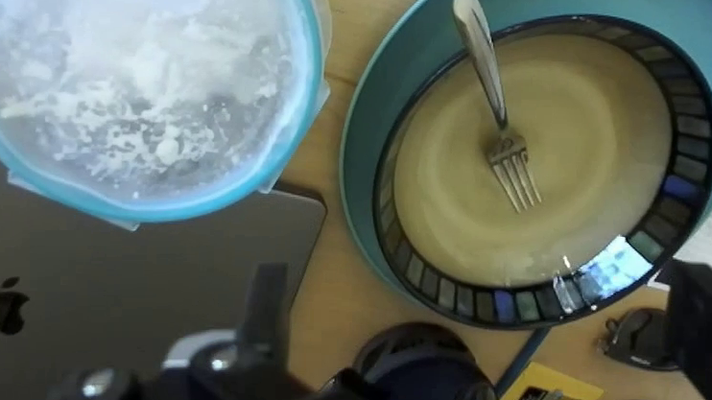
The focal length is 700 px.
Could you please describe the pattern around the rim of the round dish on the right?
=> The rim has a ring of mosaic-like squares in dark, grey, green and blue tones.
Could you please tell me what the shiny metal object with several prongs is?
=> It is a fork.
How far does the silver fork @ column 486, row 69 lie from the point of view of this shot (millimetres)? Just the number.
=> 361
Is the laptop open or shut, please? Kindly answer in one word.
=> Shut
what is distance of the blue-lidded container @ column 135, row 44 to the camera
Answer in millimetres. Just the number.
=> 315
